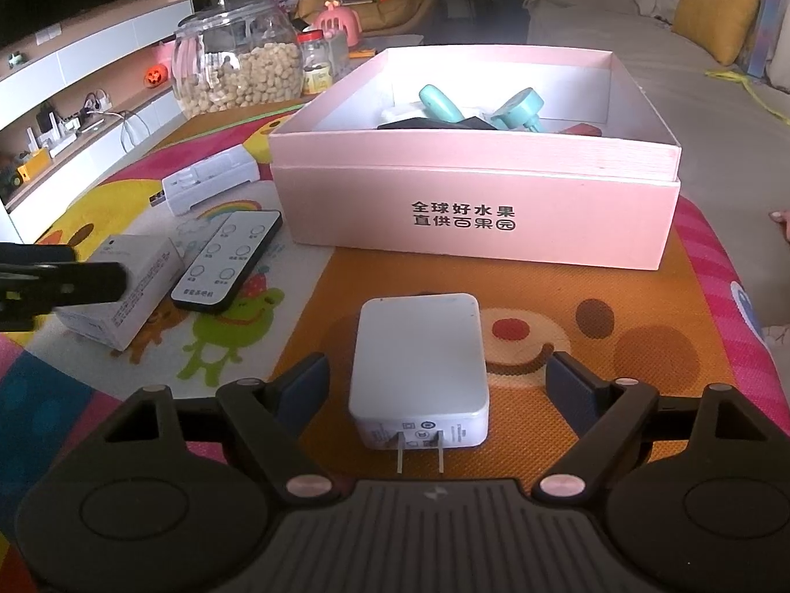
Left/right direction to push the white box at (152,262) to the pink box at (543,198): right.
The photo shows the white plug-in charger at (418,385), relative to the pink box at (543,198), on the left.
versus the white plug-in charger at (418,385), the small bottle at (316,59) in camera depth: farther
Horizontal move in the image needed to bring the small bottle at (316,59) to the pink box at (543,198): right.
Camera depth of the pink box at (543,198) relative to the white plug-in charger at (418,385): farther.
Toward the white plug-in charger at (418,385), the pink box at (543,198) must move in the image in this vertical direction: down.
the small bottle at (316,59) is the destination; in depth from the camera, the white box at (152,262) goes farther
